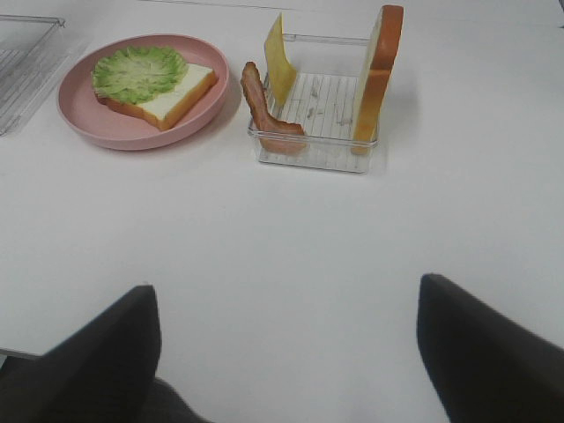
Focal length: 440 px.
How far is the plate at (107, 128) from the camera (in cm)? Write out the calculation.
Physical span: about 20.0 cm
Opposite edges: (58, 92), (226, 92)
Apparent span = 226 - 58 = 168 px
Distance from the camera = focal length * physical span / apparent span = 440 * 20.0 / 168 = 52.4 cm
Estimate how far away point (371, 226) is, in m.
0.424
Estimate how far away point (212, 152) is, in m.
0.495
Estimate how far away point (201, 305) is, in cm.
37.7
